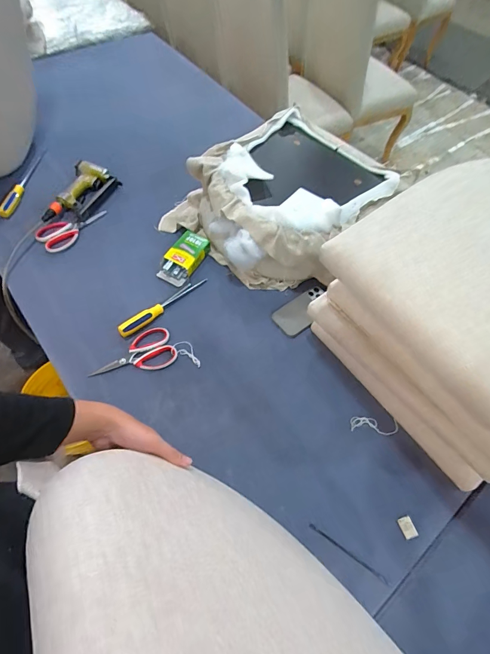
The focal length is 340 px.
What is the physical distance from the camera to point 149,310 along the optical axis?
80.8 centimetres

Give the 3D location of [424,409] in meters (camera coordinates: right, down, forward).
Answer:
(0.337, 0.154, 0.635)

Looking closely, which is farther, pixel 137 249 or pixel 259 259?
pixel 137 249

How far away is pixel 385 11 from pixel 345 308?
2.410 meters

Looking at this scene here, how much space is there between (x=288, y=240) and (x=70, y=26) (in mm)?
1588

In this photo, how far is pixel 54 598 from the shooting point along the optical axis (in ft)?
0.754

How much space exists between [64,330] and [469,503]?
958mm

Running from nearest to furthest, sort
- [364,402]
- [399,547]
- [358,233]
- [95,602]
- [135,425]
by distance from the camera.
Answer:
[95,602] → [135,425] → [358,233] → [399,547] → [364,402]

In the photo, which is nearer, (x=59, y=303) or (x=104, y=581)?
(x=104, y=581)

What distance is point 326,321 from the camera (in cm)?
70.3

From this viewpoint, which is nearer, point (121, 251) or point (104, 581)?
point (104, 581)

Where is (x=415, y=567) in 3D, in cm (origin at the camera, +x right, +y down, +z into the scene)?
(31.0, 43.8, 61.7)

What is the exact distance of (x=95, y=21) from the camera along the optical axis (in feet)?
5.201

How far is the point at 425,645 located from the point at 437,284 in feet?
1.921

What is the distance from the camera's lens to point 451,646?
1.818 feet

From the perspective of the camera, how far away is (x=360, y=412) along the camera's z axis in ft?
2.417

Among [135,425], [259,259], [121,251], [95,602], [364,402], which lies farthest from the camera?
[121,251]

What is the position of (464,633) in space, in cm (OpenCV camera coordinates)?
(36.6, 51.0, 56.5)

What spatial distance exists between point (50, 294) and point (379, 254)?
0.777 meters

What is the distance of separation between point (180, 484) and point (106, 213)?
31.06 inches

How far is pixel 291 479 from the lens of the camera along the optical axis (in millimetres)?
653

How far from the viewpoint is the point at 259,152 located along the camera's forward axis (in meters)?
0.957

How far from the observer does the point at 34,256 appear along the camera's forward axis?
88.8 centimetres
